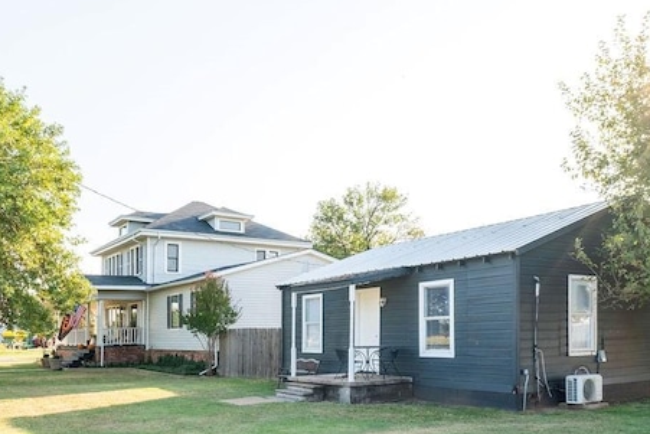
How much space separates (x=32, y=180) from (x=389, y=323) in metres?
10.9

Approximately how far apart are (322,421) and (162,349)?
1771cm

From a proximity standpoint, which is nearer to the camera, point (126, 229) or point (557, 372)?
point (557, 372)

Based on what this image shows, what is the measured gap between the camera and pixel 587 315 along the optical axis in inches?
510

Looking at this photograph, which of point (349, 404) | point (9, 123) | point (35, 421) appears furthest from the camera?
point (9, 123)

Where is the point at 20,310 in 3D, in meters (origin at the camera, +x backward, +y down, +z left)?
(-18.27, 2.66, 8.62)

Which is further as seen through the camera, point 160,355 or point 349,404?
point 160,355

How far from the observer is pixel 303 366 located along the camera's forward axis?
1690 centimetres

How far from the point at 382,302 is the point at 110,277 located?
1725cm

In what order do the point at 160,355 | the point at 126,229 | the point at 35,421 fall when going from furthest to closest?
the point at 126,229 > the point at 160,355 > the point at 35,421

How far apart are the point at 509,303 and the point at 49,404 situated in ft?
30.8

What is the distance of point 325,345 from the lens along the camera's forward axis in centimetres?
1689

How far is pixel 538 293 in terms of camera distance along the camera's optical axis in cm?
1203

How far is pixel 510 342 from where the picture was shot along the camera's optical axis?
11571 millimetres

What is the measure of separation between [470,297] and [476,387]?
1.67 metres

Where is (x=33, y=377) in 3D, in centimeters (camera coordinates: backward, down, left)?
(-2140, 533, 971)

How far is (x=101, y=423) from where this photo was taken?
33.8 feet

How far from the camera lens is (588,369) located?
12.7 metres

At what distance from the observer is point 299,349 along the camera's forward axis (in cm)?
1802

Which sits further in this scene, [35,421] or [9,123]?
[9,123]

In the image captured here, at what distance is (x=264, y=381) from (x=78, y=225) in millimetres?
7756

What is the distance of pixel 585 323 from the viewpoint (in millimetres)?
12923

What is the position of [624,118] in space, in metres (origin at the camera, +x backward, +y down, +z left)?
(-13.38, -1.95, -5.98)
